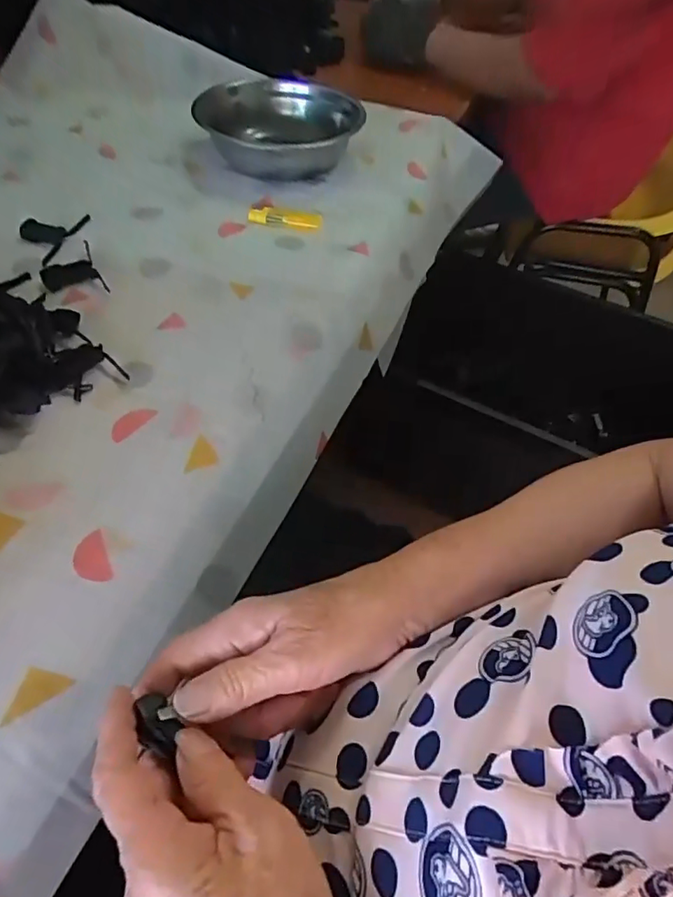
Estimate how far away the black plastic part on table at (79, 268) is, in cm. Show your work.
Endpoints: (45, 290), (94, 266)
Actual size: about 5.2 cm
Size in pixels = sqrt((94 - 45)^2 + (290 - 266)^2) = 55 px
Focal length: about 540 px
Distance from the camera = focal length * actual size / size in pixels = 540 * 5.2 / 55 = 51.1 cm
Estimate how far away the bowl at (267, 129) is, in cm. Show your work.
Endpoints: (190, 109), (364, 123)
Actual size: about 22.7 cm
Size in pixels = sqrt((364 - 190)^2 + (123 - 109)^2) = 175 px
Distance from the camera = focal length * actual size / size in pixels = 540 * 22.7 / 175 = 70.0 cm
